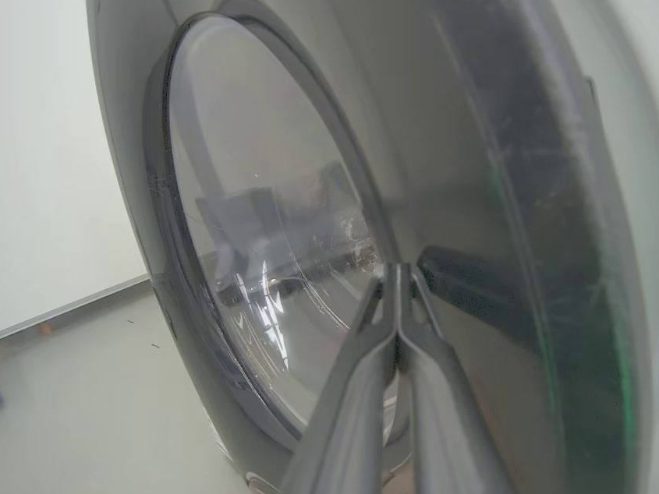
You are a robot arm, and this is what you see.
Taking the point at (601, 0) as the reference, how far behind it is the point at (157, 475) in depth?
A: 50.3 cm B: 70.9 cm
A
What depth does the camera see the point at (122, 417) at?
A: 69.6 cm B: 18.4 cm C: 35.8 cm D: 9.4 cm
A
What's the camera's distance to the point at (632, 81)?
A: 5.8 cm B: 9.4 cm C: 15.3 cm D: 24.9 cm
B
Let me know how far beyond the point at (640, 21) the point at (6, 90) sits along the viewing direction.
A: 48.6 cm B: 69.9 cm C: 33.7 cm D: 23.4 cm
B
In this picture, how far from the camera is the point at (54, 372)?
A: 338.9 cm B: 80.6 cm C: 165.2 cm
B
